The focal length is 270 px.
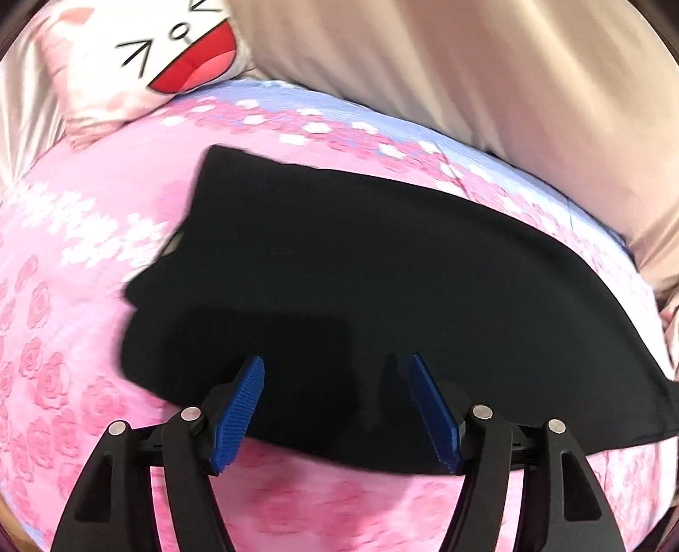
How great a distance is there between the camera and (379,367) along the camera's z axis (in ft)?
0.437

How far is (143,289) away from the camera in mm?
130

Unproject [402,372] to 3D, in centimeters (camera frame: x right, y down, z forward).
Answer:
(3.3, 5.0, 13.4)

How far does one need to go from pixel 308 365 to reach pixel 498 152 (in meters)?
0.465

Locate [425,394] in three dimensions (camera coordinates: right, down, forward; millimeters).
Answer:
(31, 43, 89)

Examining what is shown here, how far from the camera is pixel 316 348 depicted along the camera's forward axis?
0.133 metres

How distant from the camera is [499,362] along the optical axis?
0.479ft

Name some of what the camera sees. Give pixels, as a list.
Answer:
- pink rose-print sheet [62, 355]

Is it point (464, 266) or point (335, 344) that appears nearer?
point (335, 344)

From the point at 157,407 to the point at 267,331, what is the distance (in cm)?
7.2

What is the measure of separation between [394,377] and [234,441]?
0.286ft

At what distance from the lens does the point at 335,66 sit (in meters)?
0.347

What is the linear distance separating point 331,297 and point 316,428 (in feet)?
0.227

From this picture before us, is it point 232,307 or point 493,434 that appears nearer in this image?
point 493,434

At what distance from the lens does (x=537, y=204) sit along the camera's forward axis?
0.354 meters

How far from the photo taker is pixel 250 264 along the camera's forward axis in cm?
15.0

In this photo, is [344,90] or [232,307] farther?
[344,90]

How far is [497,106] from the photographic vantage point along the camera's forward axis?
301mm
